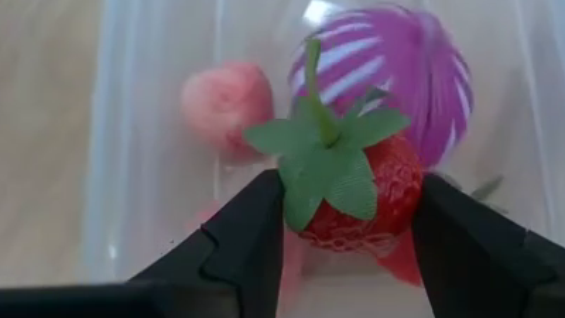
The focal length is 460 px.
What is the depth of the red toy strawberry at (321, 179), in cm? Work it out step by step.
Actual span ≈ 3.2 cm
Edge pixels: (287, 224), (379, 107)
Span in the image = √((379 − 287)² + (224 − 107)²) = 149 px
Distance from the camera = focal length × actual span / span in the image = 460 × 3.2 / 149 = 9.9 cm
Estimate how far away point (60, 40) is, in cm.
16.4
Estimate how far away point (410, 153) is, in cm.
9.7
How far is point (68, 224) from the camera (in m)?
0.145
